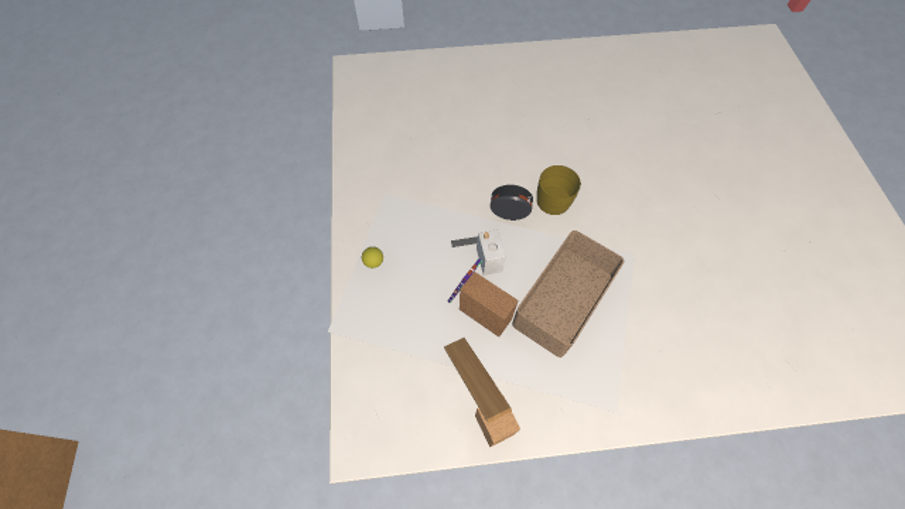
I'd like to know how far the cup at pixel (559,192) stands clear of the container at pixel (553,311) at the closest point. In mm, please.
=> 76mm
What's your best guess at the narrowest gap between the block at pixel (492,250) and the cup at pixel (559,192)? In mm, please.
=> 129mm
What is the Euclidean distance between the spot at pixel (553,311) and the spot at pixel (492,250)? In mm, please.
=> 163mm
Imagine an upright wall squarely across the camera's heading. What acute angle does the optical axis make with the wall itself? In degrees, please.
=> 27 deg
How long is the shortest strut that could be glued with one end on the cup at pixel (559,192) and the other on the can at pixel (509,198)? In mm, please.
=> 18mm
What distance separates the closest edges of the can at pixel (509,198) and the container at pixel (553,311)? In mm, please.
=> 92mm
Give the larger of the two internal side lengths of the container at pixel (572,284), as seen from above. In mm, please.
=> 201mm
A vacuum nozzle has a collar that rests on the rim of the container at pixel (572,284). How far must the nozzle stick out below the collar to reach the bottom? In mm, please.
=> 72mm
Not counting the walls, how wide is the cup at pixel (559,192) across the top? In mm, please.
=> 81mm
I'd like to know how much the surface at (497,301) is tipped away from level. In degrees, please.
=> 1 deg
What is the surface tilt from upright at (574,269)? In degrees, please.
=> 90 deg
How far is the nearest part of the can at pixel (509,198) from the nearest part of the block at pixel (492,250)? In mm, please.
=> 64mm
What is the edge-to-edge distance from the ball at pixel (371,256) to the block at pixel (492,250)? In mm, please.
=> 187mm
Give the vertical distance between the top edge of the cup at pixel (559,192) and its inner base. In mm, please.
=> 64mm
